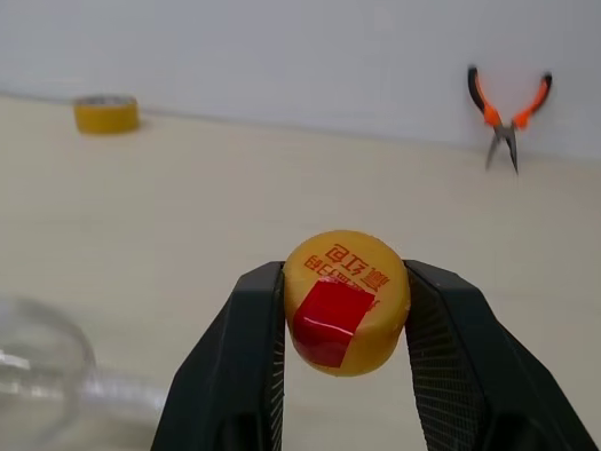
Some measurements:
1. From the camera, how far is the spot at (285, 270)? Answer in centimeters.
about 9.4 cm
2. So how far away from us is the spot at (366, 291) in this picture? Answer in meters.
about 0.085 m
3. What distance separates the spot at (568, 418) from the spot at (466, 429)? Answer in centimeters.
about 1.3 cm
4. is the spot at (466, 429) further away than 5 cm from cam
yep
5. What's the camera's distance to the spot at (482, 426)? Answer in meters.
about 0.061 m
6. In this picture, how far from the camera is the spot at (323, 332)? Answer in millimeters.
about 81 mm
